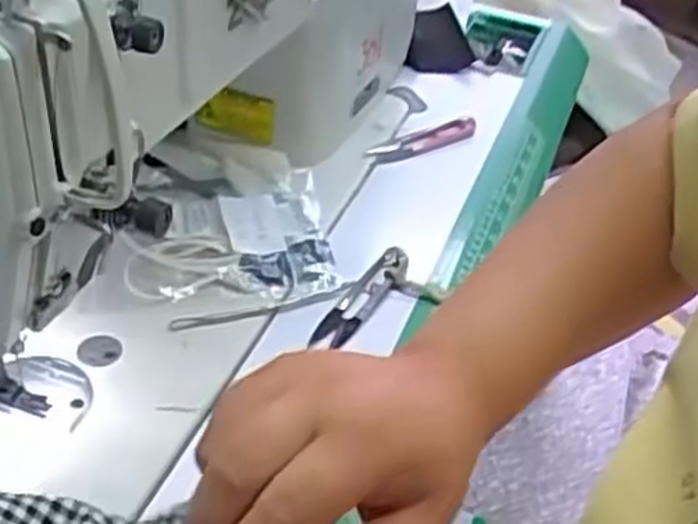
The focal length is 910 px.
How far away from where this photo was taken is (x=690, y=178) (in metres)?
0.40

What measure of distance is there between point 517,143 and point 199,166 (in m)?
0.26

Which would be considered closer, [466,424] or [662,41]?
[466,424]

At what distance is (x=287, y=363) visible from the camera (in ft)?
1.06

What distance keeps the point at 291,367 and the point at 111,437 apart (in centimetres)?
18.8

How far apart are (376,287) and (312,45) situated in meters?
0.17

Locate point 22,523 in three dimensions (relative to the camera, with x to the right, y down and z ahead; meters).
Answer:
(-0.121, 0.097, 0.336)

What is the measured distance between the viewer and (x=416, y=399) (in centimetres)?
32.6

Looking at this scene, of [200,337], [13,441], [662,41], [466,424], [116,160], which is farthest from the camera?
[662,41]

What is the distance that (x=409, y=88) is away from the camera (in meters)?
0.80

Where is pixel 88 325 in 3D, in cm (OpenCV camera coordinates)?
(-14.9, 3.7, 51.8)

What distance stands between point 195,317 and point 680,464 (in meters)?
0.31

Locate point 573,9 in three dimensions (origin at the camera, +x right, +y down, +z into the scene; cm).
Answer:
(29.6, -33.4, 120.4)

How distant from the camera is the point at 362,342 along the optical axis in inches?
21.40

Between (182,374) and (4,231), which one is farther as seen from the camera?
(182,374)

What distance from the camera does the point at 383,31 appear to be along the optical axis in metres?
0.73

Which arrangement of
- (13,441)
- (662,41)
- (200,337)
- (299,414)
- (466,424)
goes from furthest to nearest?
(662,41), (200,337), (13,441), (466,424), (299,414)

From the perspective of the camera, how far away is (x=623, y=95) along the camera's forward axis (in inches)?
50.24

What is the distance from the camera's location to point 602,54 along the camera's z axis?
48.15 inches

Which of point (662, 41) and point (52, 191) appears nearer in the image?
point (52, 191)

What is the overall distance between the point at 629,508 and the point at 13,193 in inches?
9.86

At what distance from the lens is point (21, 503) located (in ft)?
1.12

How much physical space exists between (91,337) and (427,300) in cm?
20.4
